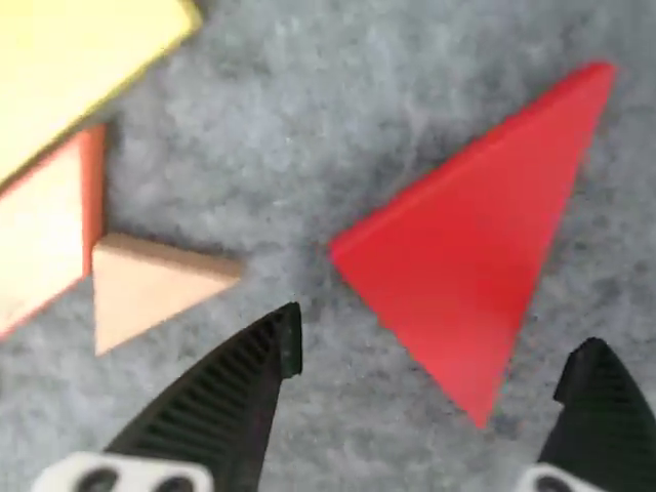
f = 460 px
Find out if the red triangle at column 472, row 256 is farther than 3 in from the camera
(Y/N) Y
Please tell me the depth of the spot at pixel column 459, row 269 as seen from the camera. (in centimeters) The camera is 10.4 cm from the spot at pixel column 459, row 269.
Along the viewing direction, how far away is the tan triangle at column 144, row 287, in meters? About 0.109 m.
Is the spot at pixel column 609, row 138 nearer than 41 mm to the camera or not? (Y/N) N
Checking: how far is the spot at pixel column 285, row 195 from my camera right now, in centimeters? 10.8 cm from the camera.
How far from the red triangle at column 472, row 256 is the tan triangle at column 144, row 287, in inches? roughly 3.0 in
